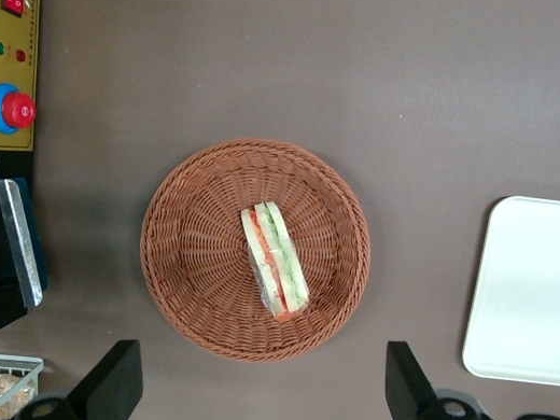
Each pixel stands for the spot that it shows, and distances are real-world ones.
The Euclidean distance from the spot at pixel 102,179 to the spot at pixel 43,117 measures 112 mm.
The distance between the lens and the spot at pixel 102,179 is 583 mm.
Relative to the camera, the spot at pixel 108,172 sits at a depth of 581 mm.
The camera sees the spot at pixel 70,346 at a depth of 627 mm.
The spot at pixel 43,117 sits 575 mm from the camera.
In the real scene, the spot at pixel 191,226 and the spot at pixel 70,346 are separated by 266 mm, point to point.
